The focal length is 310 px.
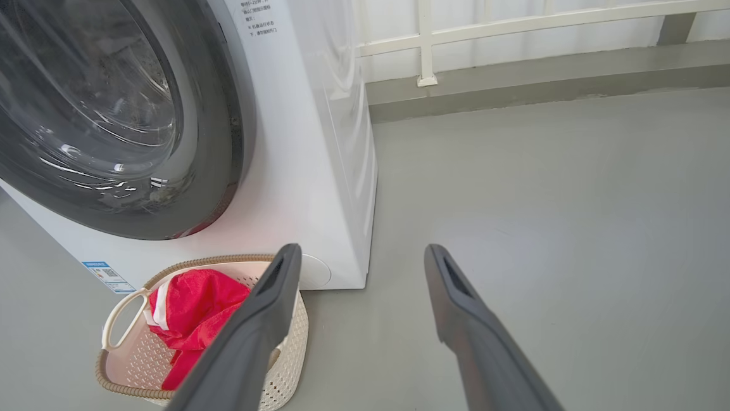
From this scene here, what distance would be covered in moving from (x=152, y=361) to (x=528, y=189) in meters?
0.909

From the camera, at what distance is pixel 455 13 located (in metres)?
1.270

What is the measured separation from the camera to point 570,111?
110.2cm

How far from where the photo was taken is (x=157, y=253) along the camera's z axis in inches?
23.03

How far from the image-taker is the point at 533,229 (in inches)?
27.76

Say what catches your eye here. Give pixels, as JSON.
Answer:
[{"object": "basket", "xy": [290, 349]}]

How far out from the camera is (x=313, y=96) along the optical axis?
0.381 m

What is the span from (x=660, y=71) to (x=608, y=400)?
119.4cm

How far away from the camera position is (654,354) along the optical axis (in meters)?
0.463

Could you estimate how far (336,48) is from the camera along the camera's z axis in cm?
52.2

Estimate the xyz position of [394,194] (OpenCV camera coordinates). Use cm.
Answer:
(8.0, -3.1, 89.2)

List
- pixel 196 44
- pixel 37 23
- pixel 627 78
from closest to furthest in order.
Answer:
pixel 196 44, pixel 37 23, pixel 627 78

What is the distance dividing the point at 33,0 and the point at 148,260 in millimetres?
448

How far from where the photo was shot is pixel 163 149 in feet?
1.473

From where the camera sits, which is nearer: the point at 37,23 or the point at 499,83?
the point at 37,23

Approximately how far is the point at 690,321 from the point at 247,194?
2.448 ft

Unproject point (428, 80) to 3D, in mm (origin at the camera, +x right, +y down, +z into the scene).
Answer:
(255, -510, 1316)

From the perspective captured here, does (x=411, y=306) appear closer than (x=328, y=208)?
No
